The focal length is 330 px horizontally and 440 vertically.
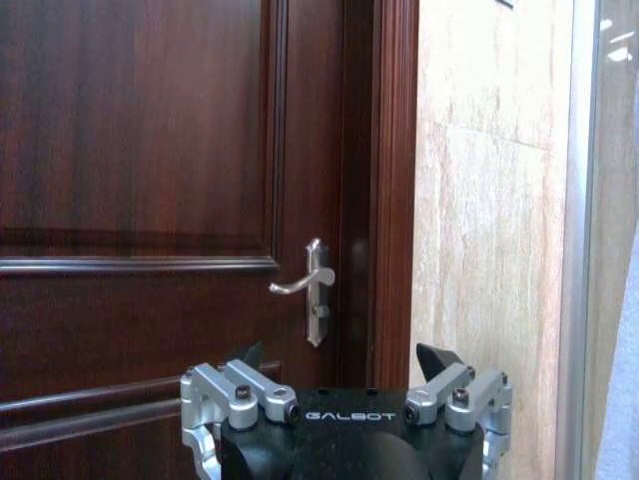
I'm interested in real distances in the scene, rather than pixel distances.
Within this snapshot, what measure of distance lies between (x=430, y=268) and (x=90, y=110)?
563 mm

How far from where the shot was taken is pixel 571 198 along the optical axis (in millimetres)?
777

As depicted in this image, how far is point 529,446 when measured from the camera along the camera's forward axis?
738 millimetres

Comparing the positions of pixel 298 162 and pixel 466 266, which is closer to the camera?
pixel 298 162

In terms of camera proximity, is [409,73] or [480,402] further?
[409,73]

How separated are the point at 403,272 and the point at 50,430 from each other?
530mm

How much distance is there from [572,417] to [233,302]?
0.806 m

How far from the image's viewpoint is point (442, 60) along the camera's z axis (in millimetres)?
595

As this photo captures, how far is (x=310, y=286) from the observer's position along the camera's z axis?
579mm

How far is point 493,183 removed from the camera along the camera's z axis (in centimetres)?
66.2

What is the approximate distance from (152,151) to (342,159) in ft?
1.041

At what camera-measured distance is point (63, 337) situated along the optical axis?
0.432 m

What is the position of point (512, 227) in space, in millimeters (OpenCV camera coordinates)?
(402, -25, 693)

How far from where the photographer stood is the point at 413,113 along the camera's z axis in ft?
1.758

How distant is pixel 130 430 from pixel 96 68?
38.8cm

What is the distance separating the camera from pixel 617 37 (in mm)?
758

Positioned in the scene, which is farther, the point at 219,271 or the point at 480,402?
the point at 219,271

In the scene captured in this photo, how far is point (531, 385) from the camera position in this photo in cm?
73.7

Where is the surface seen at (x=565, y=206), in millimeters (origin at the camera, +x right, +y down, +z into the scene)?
(584, -66, 784)

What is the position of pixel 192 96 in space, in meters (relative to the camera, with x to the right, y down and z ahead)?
(-0.206, -0.170, 0.499)

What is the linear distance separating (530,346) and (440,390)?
74.4 cm

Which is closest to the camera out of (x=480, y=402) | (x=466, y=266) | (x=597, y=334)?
(x=480, y=402)

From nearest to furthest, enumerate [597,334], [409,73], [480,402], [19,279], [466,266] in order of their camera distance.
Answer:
[480,402] → [19,279] → [409,73] → [466,266] → [597,334]
